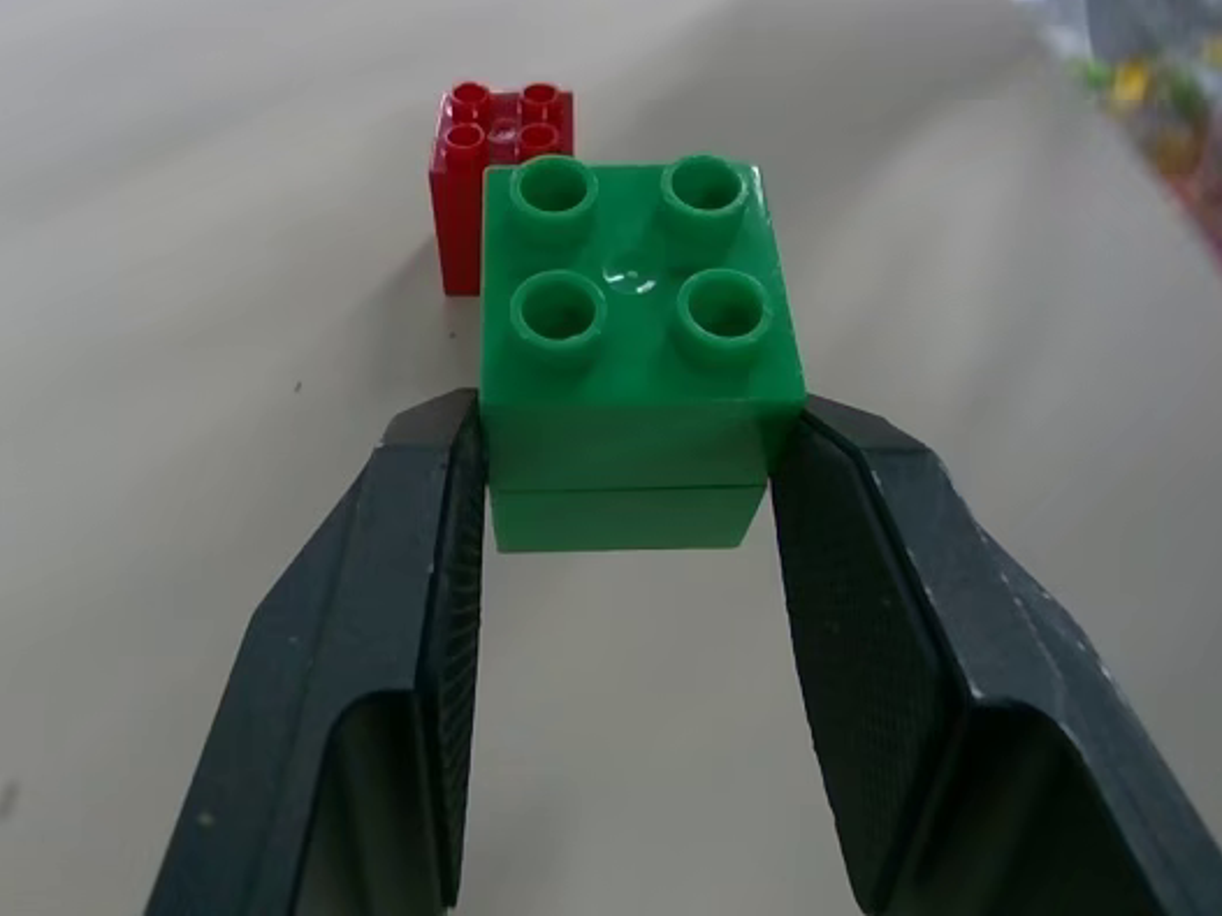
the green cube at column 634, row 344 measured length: 1.8 in
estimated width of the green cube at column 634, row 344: 1.3 in
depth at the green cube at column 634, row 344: 3.7 in
